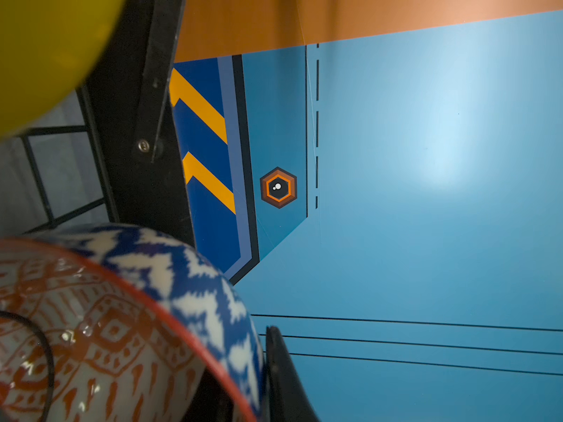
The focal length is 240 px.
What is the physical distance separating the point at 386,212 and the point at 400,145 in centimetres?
7.3

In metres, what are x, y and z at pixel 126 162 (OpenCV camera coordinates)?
(-0.085, -0.025, 0.121)

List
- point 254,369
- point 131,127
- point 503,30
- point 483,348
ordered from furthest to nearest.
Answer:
1. point 483,348
2. point 503,30
3. point 131,127
4. point 254,369

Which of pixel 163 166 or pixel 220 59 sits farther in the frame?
pixel 220 59

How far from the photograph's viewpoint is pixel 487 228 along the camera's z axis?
0.966 ft

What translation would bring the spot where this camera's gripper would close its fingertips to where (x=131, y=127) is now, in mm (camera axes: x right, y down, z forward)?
(-65, -88, 18)

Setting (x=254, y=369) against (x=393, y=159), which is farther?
(x=393, y=159)

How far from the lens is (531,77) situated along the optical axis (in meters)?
0.238

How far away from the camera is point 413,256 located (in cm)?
31.3

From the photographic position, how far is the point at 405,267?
319mm

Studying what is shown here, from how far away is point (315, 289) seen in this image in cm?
33.9

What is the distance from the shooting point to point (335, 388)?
412mm

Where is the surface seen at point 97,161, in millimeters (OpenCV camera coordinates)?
(-102, -25, 119)

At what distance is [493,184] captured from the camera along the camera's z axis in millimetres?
276

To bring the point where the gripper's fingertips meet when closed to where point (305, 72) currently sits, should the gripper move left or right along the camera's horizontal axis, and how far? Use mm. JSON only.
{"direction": "right", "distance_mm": 35}

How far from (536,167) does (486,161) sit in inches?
1.80

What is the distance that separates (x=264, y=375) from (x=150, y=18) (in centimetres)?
13.9

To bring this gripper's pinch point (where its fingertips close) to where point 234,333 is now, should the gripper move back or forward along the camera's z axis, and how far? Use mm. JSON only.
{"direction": "back", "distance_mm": 30}

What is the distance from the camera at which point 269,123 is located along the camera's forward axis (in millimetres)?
258

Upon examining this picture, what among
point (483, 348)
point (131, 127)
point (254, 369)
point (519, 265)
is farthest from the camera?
point (483, 348)

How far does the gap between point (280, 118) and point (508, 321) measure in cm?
37.5

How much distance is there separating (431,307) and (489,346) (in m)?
0.097

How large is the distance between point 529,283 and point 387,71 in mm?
290

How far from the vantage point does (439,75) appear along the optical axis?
0.238 metres

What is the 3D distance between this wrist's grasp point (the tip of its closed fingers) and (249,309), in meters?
0.283

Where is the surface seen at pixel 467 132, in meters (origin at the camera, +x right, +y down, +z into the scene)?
(0.182, -0.074, 0.257)

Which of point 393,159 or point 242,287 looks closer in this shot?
point 393,159
